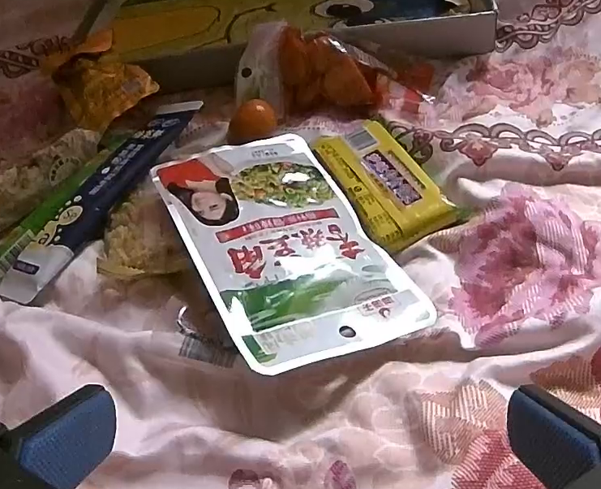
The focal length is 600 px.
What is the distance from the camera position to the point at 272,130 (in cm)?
41.1

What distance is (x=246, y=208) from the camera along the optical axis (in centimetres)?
32.0

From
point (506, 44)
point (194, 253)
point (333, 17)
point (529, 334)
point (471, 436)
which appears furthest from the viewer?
point (333, 17)

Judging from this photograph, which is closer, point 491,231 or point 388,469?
point 388,469

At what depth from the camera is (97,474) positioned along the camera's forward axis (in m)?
0.242

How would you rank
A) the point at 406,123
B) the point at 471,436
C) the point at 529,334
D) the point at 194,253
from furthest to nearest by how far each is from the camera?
the point at 406,123
the point at 194,253
the point at 529,334
the point at 471,436

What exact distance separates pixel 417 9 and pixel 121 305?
0.378 meters

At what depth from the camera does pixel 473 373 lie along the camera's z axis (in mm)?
257

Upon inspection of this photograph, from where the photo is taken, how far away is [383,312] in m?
0.288

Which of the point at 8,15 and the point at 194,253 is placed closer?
the point at 194,253

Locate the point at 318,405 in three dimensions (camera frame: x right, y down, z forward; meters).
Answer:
(0.008, 0.073, 0.268)

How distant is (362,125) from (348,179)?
0.052m

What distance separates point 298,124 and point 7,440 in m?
0.355

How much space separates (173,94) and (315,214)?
0.210 meters

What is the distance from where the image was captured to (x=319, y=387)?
0.274 metres

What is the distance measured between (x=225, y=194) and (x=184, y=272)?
0.047m

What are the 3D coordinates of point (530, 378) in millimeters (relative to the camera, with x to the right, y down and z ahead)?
(101, 59, 250)

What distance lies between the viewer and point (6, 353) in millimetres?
277

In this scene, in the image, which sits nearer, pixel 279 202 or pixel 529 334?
pixel 529 334

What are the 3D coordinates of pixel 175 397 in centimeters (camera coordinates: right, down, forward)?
(-5.8, 7.0, 26.9)

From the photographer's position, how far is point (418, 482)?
229 mm

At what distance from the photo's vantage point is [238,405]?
0.874 feet

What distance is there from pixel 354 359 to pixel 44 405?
5.72 inches
